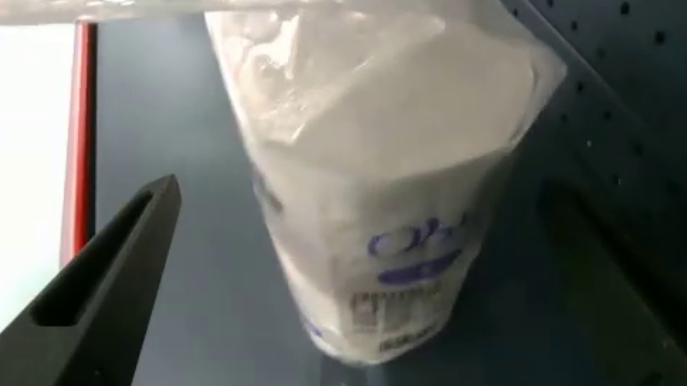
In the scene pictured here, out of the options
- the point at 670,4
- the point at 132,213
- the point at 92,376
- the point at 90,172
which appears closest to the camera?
the point at 92,376

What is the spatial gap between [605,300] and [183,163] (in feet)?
0.763

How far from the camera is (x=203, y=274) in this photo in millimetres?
229

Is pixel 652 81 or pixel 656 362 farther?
pixel 652 81

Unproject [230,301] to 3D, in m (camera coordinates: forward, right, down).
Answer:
(0.221, -0.055, 0.052)

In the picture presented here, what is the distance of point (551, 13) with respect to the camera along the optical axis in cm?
26.8

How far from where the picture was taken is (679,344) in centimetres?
7.6

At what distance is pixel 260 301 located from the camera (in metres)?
0.222

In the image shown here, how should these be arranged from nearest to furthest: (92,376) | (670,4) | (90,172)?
(92,376) → (670,4) → (90,172)

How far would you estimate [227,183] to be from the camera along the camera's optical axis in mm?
261

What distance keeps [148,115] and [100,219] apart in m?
0.077

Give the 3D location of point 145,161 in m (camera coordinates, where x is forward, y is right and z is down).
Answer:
(0.277, -0.120, -0.019)

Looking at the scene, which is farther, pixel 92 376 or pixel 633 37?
pixel 633 37

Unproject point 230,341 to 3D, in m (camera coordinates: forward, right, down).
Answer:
(0.210, -0.052, 0.068)

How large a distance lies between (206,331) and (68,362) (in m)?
0.151

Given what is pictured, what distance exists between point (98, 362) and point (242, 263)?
0.507 ft

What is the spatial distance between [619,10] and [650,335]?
196 millimetres

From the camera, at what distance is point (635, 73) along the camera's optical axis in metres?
0.225

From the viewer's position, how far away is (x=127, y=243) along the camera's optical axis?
0.096m

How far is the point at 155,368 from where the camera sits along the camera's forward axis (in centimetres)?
20.5

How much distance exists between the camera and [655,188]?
0.755 ft

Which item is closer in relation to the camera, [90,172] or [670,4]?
[670,4]

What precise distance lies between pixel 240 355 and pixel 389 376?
0.225 ft
